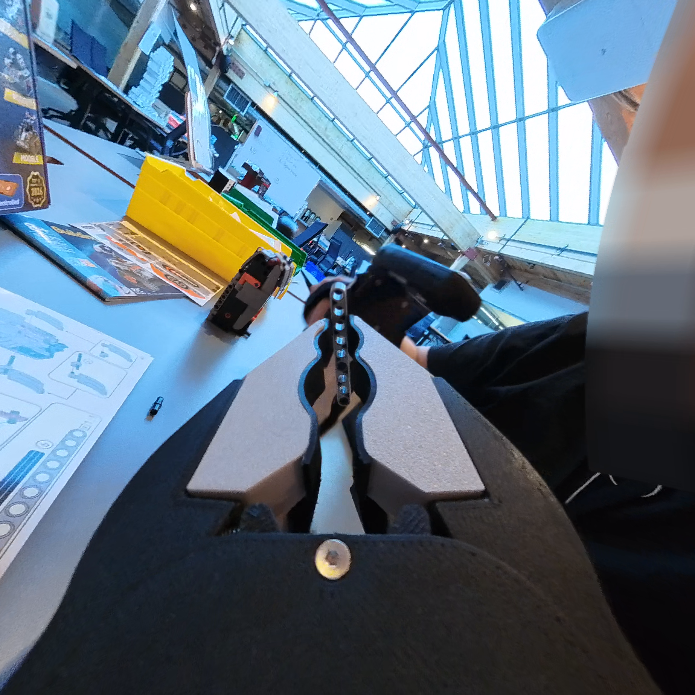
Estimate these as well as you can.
Distance of the booklet at (110, 256) from the lens? (Unit: mm) Just the number.
341
Tell me the distance between the small model at (250, 291) and the yellow bin at (200, 217). (Unit: mm) Just the number.
239
Estimate depth: the yellow bin at (200, 217). (Unit: mm) Just the number.
505
How far away does the small model at (250, 291) sit from the point where this was shot? (Unit: mm) Just the number.
372
